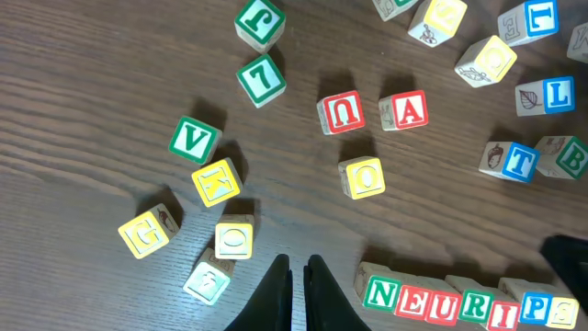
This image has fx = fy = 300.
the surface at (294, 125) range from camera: 27.0 cm.
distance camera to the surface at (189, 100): 25.9 cm.
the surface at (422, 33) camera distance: 26.1 cm.
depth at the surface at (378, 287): 25.9 cm.
